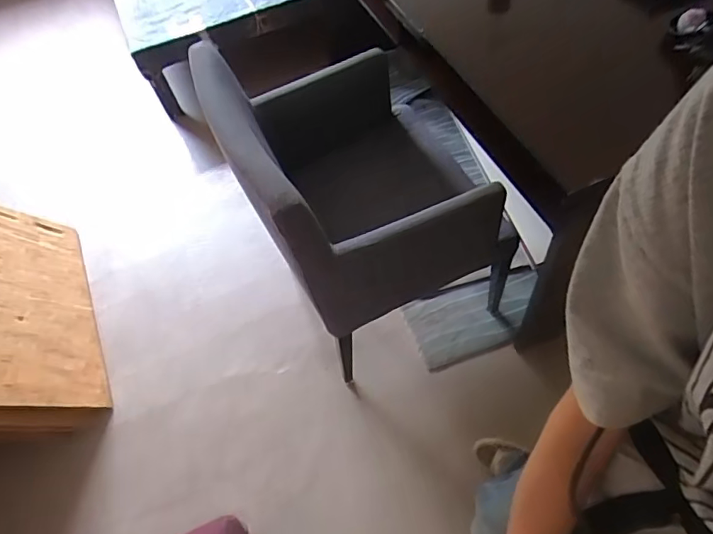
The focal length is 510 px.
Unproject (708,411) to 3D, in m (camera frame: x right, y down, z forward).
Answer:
(0.185, 0.076, 0.266)

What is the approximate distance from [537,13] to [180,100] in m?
1.426

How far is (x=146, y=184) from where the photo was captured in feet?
6.129

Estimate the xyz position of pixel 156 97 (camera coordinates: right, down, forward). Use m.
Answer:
(-0.803, -0.683, 2.034)

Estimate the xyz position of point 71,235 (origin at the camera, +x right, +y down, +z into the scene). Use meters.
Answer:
(-1.041, -0.115, 1.842)

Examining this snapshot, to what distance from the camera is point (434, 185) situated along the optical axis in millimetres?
1710

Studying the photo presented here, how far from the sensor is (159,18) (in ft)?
6.567

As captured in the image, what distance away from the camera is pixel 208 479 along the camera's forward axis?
1.347m

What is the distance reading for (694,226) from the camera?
0.249 metres

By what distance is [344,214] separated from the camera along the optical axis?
164.6 centimetres

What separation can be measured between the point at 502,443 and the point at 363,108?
0.984 meters

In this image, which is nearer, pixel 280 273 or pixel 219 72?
pixel 219 72

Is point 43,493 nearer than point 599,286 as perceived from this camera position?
No

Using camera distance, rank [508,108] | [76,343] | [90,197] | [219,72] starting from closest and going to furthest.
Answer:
[219,72] → [76,343] → [508,108] → [90,197]

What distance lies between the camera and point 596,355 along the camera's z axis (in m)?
0.336

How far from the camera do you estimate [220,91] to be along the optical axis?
1.025 meters

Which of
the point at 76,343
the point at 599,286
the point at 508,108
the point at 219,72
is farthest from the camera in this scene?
the point at 508,108

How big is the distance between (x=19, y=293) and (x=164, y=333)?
1.433ft

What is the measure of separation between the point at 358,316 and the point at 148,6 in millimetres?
1679

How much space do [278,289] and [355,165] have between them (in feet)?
1.508

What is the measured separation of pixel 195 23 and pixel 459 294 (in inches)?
59.67

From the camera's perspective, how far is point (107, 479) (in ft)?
4.662

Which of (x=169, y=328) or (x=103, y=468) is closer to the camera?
(x=103, y=468)
